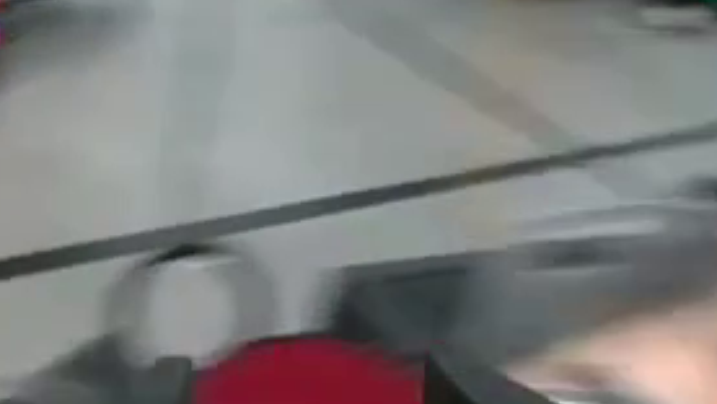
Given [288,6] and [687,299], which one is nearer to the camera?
[687,299]

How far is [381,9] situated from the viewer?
142.93 inches

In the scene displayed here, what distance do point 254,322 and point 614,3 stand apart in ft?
11.016

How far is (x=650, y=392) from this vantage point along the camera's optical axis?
48.5cm

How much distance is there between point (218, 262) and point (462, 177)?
0.921 metres

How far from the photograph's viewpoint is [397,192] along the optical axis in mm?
2354

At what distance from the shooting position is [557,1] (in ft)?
14.095

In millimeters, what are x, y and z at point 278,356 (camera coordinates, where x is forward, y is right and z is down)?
(330, -33, 61)

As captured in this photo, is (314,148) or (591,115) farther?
(591,115)

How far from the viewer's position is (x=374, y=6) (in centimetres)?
363.7

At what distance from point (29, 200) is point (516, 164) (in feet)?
4.889

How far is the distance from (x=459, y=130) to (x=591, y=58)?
46.05 inches

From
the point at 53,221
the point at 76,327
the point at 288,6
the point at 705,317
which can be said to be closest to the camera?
the point at 705,317

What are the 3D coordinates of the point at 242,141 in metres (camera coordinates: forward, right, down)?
(2.366, -0.337, -0.171)

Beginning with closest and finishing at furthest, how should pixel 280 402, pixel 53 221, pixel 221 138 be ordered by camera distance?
pixel 280 402
pixel 53 221
pixel 221 138

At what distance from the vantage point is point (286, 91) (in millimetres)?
2728

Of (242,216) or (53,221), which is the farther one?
(242,216)

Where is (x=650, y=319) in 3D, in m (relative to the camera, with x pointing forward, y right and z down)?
(0.548, 0.177, 0.073)

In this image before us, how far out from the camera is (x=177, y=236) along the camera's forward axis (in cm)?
190.0

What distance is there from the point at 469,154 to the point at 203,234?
1.030 meters

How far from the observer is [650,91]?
3532 millimetres

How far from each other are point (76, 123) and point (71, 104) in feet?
0.343

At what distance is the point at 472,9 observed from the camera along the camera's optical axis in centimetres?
389.8
